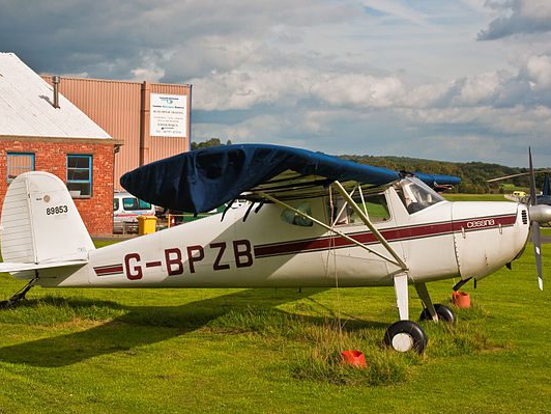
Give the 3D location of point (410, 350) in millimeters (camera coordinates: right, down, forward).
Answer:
(1740, 1840, 9245)

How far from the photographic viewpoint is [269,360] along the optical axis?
925cm

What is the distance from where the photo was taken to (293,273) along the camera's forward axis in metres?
10.2

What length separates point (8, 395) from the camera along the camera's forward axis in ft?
24.2

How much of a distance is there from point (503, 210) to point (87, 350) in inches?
236

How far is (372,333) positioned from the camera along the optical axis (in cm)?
1040

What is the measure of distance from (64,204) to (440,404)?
658 centimetres

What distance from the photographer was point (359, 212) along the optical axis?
9045mm

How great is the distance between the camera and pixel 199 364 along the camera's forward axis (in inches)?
356

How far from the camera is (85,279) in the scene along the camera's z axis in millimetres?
10729

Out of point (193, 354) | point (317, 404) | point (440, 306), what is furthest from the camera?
point (440, 306)

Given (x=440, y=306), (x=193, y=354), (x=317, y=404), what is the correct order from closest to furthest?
(x=317, y=404), (x=193, y=354), (x=440, y=306)

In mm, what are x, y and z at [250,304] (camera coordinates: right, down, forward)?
(-494, 1892, 13899)

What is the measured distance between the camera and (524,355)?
9643 millimetres

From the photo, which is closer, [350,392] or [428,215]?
[350,392]

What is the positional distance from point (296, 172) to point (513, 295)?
9218mm

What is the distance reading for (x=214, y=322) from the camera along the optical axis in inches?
458

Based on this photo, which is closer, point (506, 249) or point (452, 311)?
point (506, 249)

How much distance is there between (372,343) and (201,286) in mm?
2676

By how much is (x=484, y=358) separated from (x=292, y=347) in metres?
2.56

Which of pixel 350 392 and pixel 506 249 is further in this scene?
pixel 506 249

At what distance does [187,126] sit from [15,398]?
4177 centimetres

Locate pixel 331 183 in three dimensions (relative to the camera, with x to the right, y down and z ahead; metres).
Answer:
(0.67, -0.28, 8.55)
